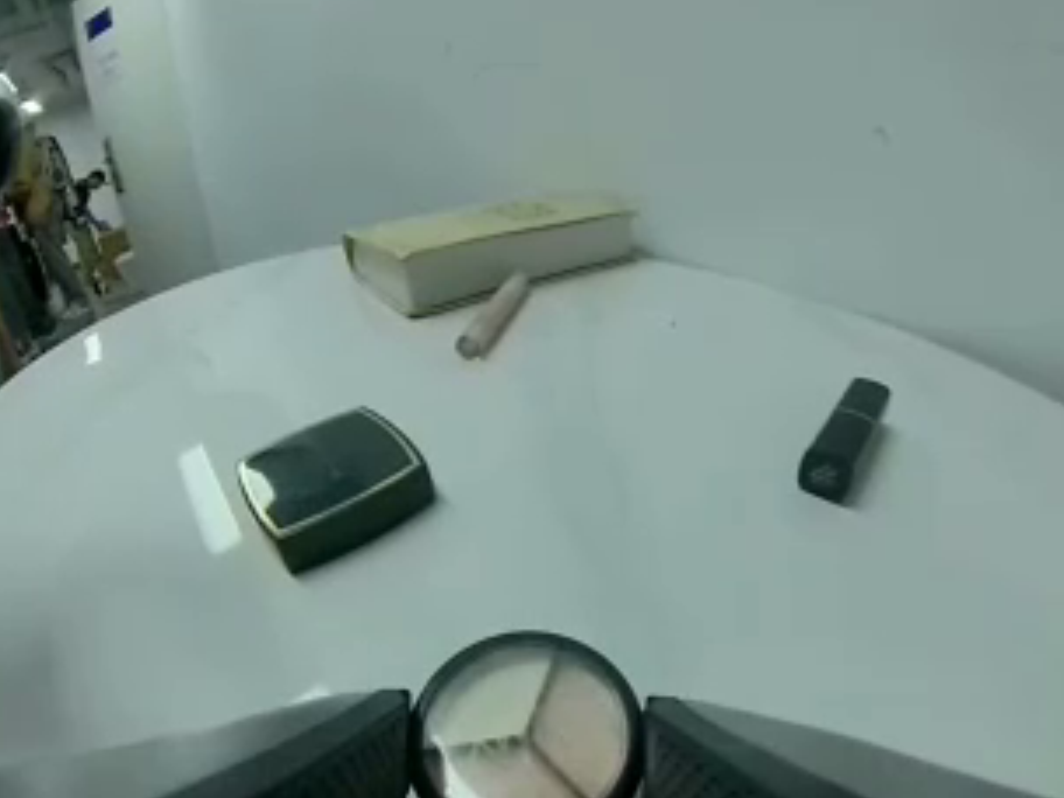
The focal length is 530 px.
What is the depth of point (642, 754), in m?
0.098
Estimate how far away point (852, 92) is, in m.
0.278
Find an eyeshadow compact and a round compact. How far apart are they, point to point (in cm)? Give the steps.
Eyeshadow compact: pixel (344, 477), depth ≈ 19.4 cm
Round compact: pixel (530, 733), depth ≈ 10.1 cm
Gap in the image plane ≈ 8.6 cm
Depth gap = 19.4 - 10.1 = 9.3 cm
Distance = √(gap in the image plane² + depth gap²) = √(8.6² + 9.3²) = 12.7 cm
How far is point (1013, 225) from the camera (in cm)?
24.0
